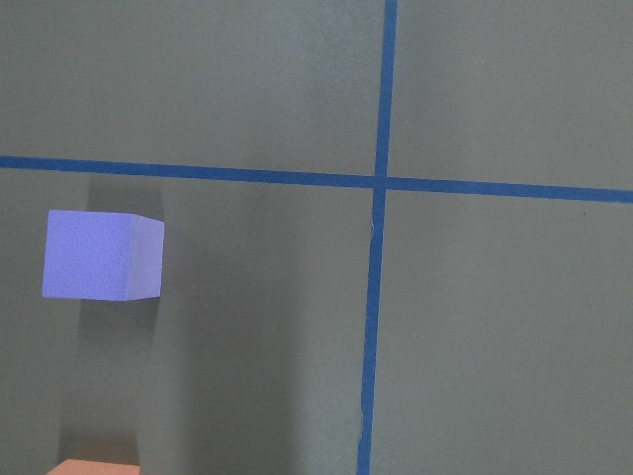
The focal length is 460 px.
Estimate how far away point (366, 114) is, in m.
0.377
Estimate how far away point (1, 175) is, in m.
0.384
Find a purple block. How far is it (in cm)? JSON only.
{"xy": [100, 255], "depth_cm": 31.5}
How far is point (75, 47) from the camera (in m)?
0.388
